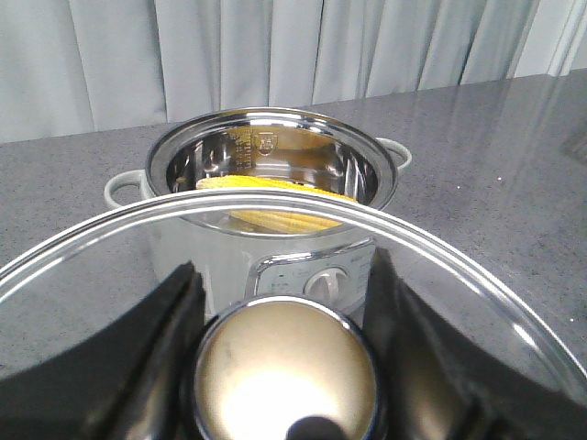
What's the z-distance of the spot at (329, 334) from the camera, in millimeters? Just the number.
99

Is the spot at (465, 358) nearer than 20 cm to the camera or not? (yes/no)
Yes.

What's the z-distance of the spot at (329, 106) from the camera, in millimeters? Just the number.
892

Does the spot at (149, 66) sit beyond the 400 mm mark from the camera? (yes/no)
Yes.

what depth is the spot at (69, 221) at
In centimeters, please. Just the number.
54.4

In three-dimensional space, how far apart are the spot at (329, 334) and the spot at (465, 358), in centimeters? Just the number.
3.0

